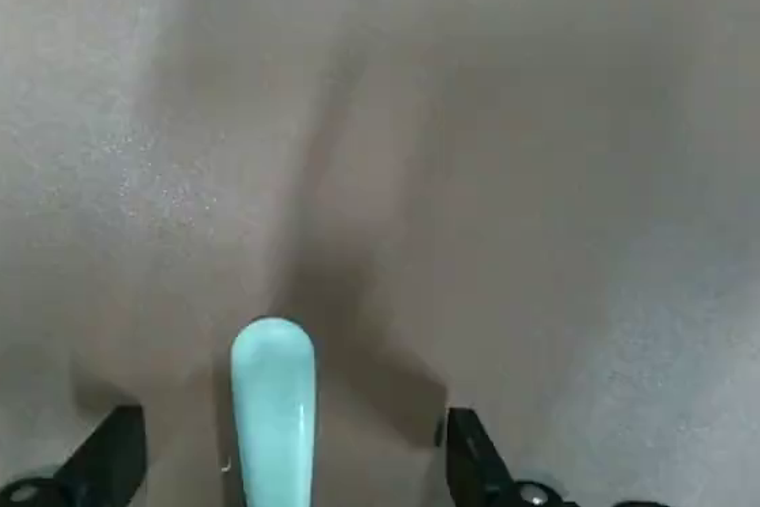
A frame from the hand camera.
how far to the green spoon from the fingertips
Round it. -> 0.02 m
